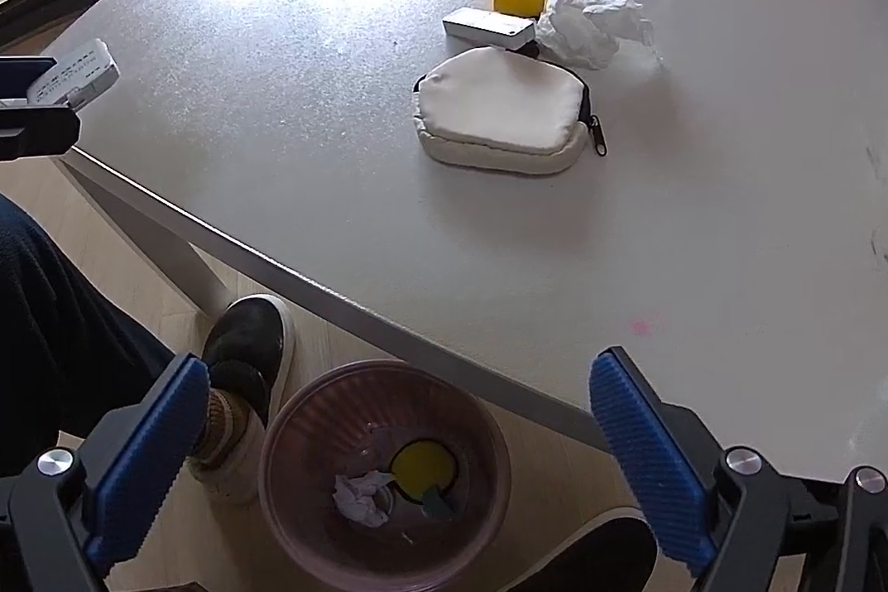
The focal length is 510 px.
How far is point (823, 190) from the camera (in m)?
0.205
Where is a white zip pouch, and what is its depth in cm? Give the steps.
Location: (505, 115)
Edges: (413, 99), (595, 121)
Apparent size = √((595 − 413)² + (121 − 99)²) = 183 px
True size ≈ 8.9 cm
Depth = focal length × true size / apparent size = 510 × 8.9 / 183 = 24.8 cm
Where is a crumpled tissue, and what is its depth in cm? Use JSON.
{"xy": [360, 498], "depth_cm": 50.7}
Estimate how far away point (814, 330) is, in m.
0.168
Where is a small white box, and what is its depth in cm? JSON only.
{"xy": [490, 26], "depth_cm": 26.2}
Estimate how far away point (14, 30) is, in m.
1.255
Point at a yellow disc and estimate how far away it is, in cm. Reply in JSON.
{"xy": [424, 463], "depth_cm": 54.3}
